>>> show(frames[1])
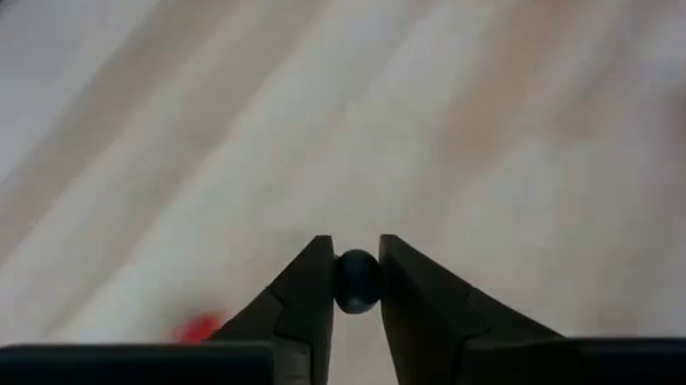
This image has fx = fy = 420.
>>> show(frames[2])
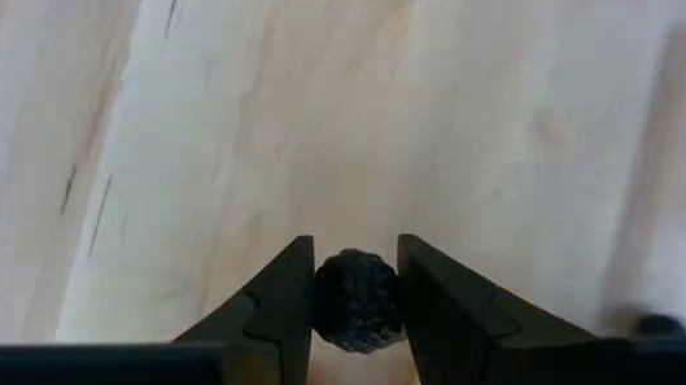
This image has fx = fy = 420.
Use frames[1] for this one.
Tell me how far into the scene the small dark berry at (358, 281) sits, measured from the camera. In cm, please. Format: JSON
{"value_cm": 9.9}
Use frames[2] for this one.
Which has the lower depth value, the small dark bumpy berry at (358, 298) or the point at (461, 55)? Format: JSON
{"value": "small dark bumpy berry at (358, 298)"}
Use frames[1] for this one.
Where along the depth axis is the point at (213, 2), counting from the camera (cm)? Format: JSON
{"value_cm": 23.6}
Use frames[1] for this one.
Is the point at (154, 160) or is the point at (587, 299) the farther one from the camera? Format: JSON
{"value": "point at (587, 299)"}
